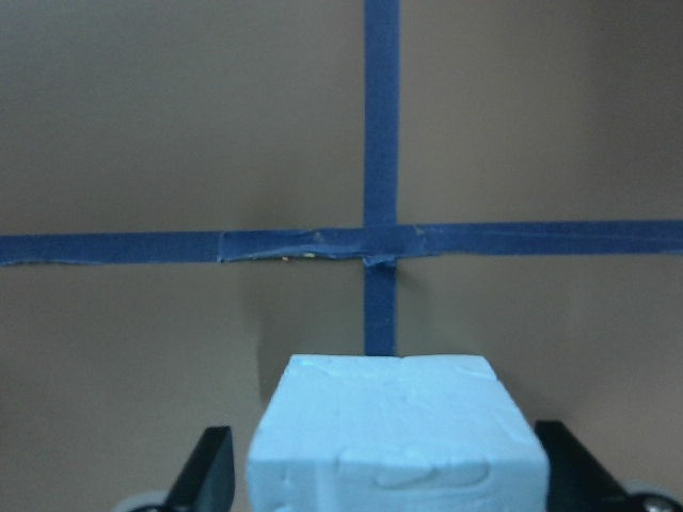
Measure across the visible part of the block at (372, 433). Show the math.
Real size ~ 6.0 cm
Opposite edges: (255, 433), (533, 433)
Size in pixels = 533 - 255 = 278 px
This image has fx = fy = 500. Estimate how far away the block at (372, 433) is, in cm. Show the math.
Distance = focal length * real size / size in pixels = 500 * 6.0 / 278 = 10.8 cm
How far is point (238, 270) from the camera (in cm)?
15.5
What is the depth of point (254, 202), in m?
0.152
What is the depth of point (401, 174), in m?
0.147
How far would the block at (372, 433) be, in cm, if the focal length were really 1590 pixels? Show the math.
Distance = focal length * real size / size in pixels = 1590 * 6.0 / 278 = 34.3 cm
